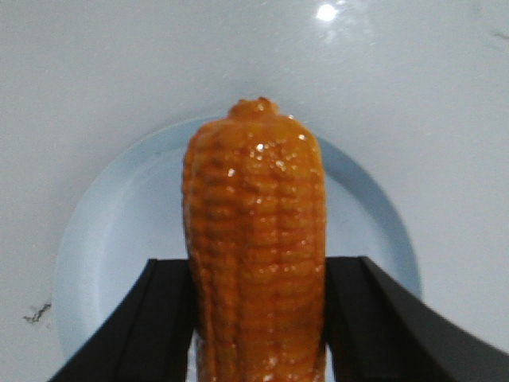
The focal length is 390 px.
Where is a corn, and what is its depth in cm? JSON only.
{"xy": [253, 189], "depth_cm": 9.2}
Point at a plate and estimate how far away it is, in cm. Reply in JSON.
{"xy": [126, 220], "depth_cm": 21.8}
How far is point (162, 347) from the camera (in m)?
0.078
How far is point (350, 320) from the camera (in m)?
0.088
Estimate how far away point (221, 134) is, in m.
0.096
